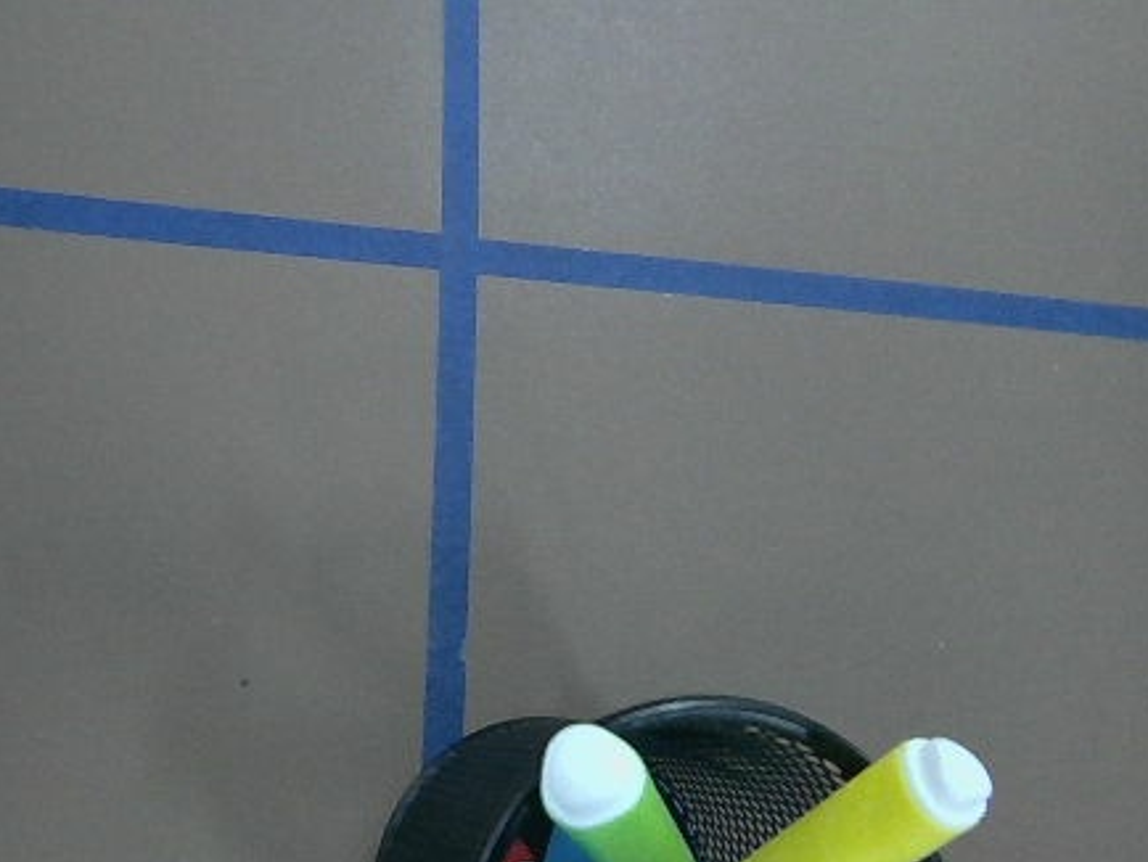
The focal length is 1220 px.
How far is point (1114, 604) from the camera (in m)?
0.338
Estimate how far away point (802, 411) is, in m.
0.331
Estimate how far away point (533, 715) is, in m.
0.301
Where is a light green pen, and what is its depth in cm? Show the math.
Position in the image: (604, 805)
Edges: (578, 841), (659, 797)
Apparent size = √((659 - 578)² + (841 - 797)²) = 92 px
Real size ≈ 1.4 cm
Distance from the camera = focal length × real size / apparent size = 1220 × 1.4 / 92 = 18.6 cm
